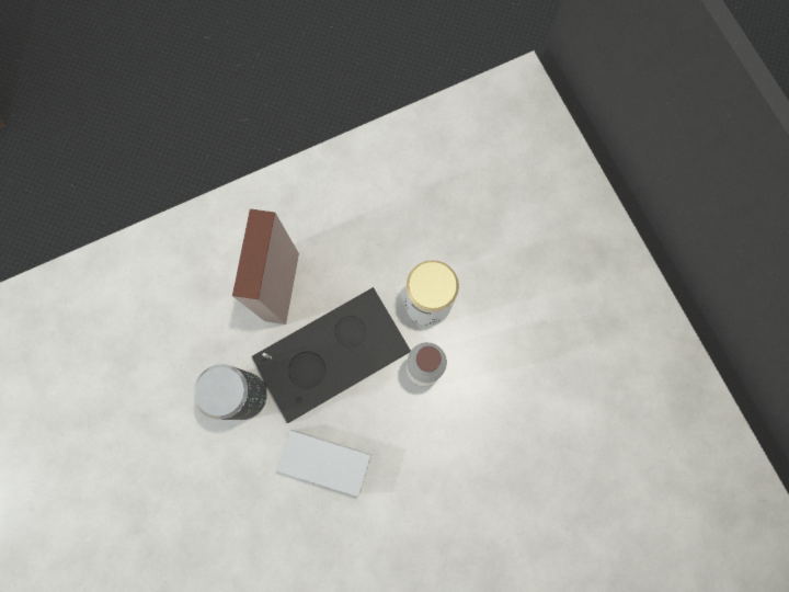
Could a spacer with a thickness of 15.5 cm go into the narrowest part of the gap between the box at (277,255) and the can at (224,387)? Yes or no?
No
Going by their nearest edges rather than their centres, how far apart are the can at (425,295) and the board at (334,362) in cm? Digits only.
2.4
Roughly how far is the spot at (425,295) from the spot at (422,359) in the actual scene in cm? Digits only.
8.3
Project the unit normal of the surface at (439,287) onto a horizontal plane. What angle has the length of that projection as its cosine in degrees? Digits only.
90
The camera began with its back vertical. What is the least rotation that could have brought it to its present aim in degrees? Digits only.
78
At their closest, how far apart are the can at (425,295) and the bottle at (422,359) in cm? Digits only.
3.5
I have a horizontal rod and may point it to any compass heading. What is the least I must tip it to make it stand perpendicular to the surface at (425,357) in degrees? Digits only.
90
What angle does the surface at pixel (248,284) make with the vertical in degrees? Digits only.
90
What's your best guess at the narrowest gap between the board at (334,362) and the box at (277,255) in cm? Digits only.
1.8
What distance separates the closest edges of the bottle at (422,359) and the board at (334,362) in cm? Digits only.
0.5
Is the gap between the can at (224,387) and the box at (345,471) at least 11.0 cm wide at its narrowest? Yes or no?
No
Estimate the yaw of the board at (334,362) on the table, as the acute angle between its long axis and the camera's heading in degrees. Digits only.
61
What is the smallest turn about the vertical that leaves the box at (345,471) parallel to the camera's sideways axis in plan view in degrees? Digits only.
17
